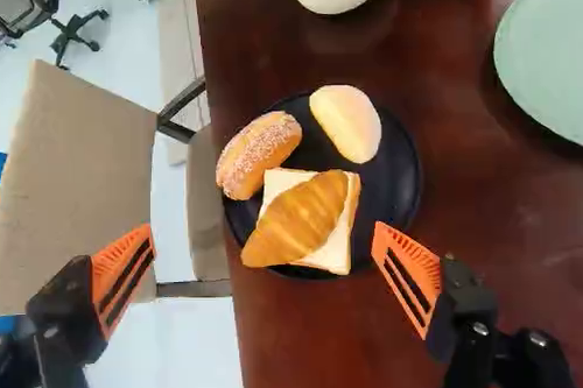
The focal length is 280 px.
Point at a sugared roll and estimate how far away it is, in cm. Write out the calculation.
Position in the image: (260, 153)
Edges: (221, 190), (289, 115)
Size in pixels = sqrt((289 - 221)^2 + (190 - 115)^2) = 101 px
Actual size: about 13.2 cm
Depth = focal length * actual size / size in pixels = 280 * 13.2 / 101 = 36.6 cm
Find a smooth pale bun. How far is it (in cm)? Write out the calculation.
Position in the image: (345, 124)
Edges: (325, 86), (375, 154)
Size in pixels = sqrt((375 - 325)^2 + (154 - 86)^2) = 84 px
Actual size: about 10.2 cm
Depth = focal length * actual size / size in pixels = 280 * 10.2 / 84 = 34.0 cm
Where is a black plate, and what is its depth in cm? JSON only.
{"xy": [399, 175], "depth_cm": 32.0}
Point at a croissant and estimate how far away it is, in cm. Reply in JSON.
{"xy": [296, 221], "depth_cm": 27.3}
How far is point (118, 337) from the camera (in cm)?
124.1
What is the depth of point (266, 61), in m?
0.48
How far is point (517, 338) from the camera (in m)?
0.10
